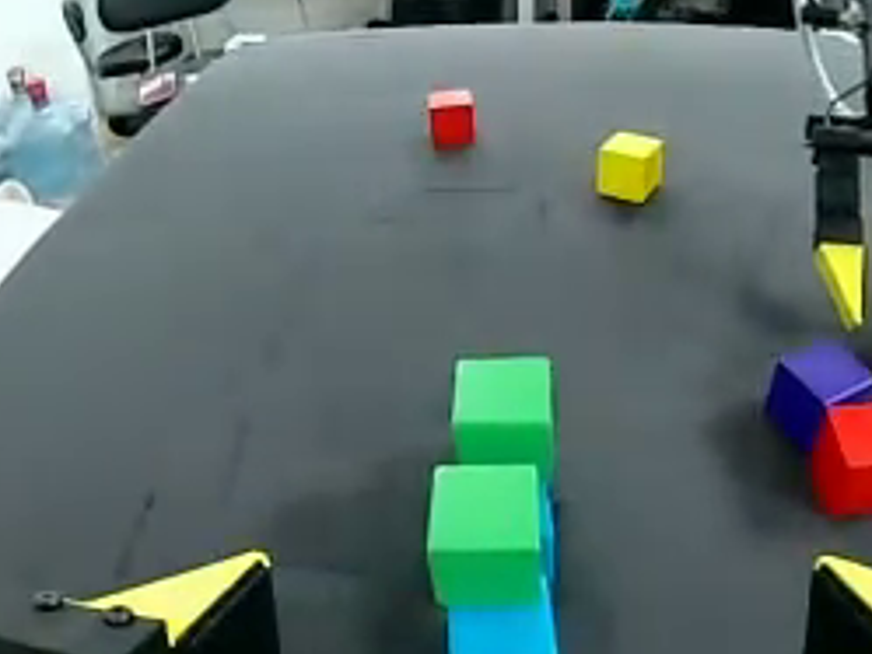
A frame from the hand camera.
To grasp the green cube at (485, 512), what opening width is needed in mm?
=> 29 mm
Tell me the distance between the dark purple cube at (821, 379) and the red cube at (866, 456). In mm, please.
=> 41 mm
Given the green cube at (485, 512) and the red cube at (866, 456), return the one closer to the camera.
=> the green cube
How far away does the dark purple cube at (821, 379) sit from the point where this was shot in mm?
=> 272 mm
